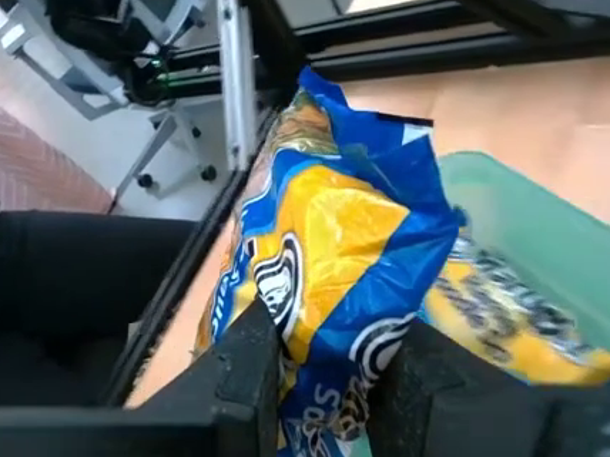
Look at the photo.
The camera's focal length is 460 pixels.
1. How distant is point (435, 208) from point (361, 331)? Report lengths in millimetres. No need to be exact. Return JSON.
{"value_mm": 26}
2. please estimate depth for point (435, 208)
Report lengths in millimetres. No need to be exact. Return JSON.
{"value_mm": 85}
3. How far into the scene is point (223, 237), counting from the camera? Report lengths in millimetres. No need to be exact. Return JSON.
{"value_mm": 391}
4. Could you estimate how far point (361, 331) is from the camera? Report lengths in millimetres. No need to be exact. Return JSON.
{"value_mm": 79}
